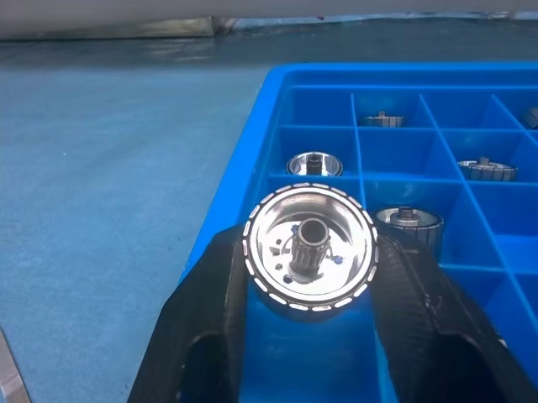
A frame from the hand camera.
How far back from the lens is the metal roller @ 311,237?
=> Around 8.7 centimeters
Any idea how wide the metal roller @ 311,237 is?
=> Around 3.7 centimeters
